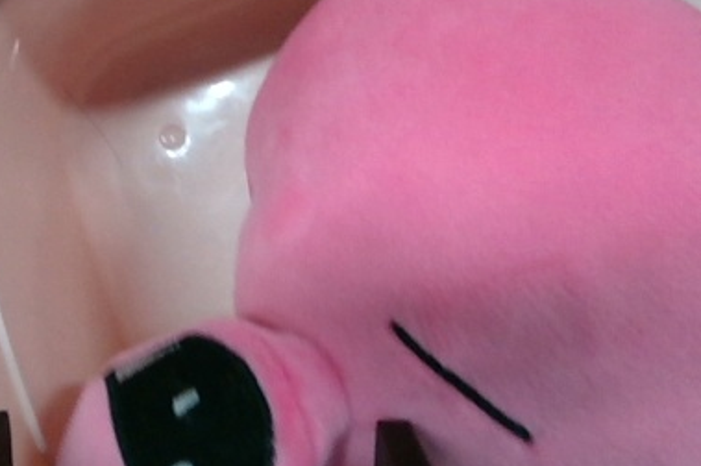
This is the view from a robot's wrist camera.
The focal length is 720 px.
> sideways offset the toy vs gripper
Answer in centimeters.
Right by 7.2 centimeters.
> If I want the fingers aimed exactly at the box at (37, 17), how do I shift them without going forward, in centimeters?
Left by 4.9 centimeters, up by 10.2 centimeters.
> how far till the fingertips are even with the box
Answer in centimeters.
5.9 centimeters.
